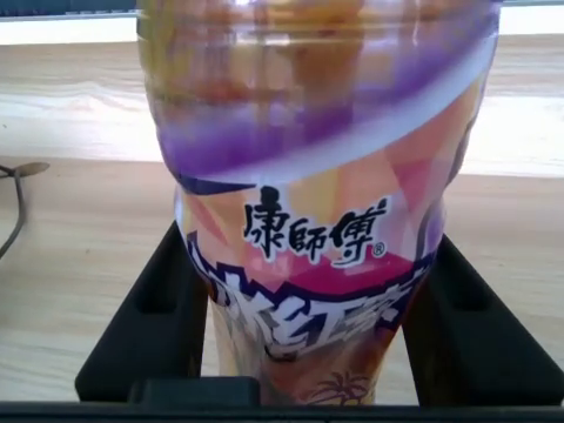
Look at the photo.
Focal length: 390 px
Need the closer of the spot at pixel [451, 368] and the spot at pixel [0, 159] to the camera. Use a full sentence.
Of the spot at pixel [451, 368] and the spot at pixel [0, 159], the lower depth value goes to the spot at pixel [451, 368].
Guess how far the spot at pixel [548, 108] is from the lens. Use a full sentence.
In camera coordinates, the spot at pixel [548, 108] has a depth of 39.6 centimeters.
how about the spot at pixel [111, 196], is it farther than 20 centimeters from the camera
Yes
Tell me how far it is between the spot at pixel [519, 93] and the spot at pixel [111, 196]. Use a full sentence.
A string stretched from the spot at pixel [519, 93] to the spot at pixel [111, 196] would measure 44.7 centimeters.
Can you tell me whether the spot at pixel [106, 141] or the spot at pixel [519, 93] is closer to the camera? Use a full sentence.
In the comparison between the spot at pixel [106, 141] and the spot at pixel [519, 93], the closer to the camera is the spot at pixel [519, 93].
